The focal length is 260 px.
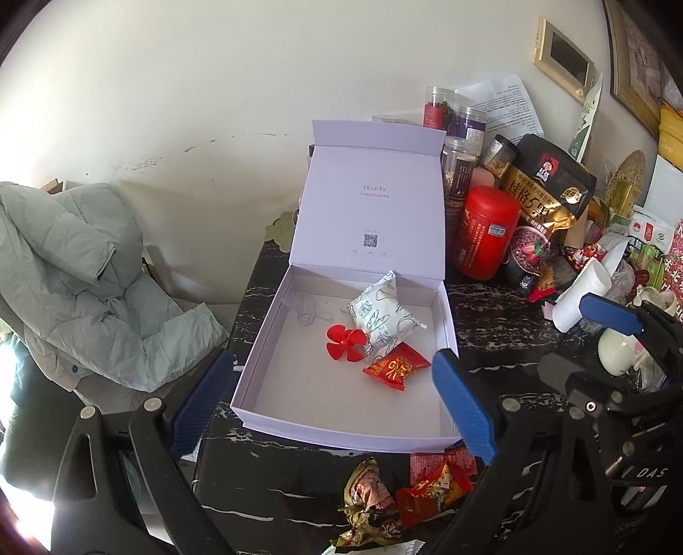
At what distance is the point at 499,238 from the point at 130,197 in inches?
35.76

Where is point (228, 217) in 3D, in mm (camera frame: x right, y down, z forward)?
(-273, -144, 633)

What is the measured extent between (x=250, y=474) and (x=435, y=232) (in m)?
0.397

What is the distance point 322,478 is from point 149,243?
804 mm

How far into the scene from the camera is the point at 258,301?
40.0cm

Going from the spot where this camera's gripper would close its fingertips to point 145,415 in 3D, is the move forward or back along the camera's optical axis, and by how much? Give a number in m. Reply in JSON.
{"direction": "back", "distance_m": 0.073}

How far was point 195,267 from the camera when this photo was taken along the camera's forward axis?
741 mm

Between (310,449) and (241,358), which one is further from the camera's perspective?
(241,358)

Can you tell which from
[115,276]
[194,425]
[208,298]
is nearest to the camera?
[194,425]

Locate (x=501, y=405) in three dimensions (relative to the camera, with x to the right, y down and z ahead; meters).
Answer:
(0.056, 0.044, 0.065)

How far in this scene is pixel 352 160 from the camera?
0.415 meters

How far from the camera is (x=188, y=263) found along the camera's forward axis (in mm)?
732

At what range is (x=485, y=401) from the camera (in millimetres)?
69

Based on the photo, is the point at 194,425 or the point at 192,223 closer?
the point at 194,425

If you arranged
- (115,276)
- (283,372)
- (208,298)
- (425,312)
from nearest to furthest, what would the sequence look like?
1. (283,372)
2. (425,312)
3. (115,276)
4. (208,298)

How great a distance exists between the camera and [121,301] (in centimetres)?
56.5

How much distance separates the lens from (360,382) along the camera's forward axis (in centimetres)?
29.4

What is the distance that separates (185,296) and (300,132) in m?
0.683

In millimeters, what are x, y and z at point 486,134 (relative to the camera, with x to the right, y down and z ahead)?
(326, -296, 430)

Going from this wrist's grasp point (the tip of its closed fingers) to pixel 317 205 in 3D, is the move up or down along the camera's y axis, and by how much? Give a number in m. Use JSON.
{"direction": "up", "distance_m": 0.140}

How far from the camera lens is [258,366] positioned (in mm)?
276

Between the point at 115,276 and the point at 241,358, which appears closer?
the point at 241,358

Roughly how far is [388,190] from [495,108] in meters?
0.341

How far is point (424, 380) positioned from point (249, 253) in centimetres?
57.2

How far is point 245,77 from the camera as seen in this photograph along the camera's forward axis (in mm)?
412

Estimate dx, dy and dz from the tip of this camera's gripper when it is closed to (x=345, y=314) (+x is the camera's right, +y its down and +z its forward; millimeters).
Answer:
(19, 24, 247)

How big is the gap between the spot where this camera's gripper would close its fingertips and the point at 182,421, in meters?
0.083
